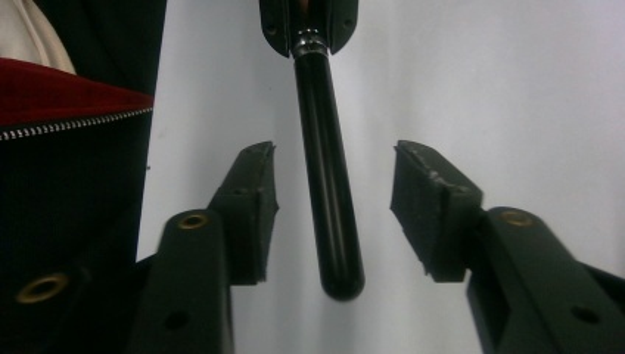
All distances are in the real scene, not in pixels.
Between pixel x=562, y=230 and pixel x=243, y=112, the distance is 174 mm.
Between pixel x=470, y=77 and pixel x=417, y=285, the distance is 114 mm.
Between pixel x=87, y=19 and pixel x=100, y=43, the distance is 21 mm.
